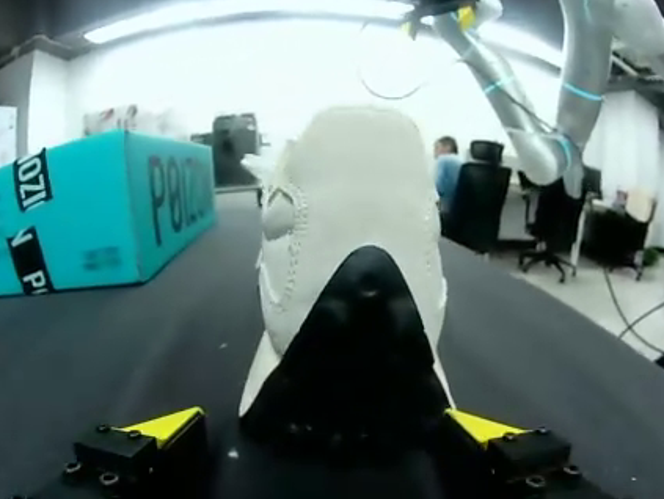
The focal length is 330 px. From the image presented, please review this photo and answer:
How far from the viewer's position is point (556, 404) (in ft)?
0.405

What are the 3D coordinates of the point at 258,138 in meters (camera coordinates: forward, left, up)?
(2.622, 0.606, 0.935)

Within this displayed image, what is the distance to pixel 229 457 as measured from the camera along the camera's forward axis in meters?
0.104

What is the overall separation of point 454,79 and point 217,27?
8.185 feet

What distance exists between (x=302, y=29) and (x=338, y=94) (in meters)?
0.811

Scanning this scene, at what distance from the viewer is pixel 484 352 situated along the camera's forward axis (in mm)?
177

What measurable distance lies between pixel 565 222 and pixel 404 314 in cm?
311.5

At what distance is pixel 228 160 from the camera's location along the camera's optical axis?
2.609 metres

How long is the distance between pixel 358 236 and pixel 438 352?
11.8 cm

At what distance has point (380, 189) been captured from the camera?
9.7 cm

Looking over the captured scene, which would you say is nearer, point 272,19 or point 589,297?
point 589,297

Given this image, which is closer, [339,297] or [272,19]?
[339,297]

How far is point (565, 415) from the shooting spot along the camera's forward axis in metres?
0.114

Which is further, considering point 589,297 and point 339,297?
point 589,297

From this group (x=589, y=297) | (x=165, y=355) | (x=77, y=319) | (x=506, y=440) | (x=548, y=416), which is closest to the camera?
(x=506, y=440)

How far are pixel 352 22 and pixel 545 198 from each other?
2496 millimetres

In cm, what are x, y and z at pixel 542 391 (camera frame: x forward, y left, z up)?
(13.5, -11.1, -7.0)

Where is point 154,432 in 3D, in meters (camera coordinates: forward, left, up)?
(0.072, 0.050, -0.050)

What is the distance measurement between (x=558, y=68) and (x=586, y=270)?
2624 millimetres

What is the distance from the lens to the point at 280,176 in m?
0.111

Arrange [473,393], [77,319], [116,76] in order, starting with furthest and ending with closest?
[116,76], [77,319], [473,393]

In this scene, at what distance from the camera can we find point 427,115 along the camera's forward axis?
3.153 m

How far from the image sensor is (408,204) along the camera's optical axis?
0.321 ft
